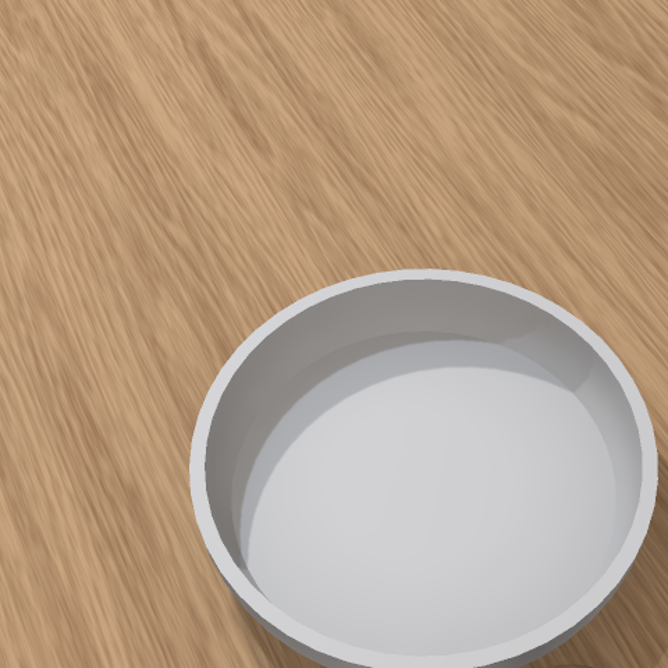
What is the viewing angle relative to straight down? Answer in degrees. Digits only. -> 37
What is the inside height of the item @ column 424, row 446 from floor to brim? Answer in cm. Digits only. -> 2.3
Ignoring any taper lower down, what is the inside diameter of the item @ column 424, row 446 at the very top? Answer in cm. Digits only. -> 13.7
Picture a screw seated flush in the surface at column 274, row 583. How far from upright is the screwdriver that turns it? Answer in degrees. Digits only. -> 0
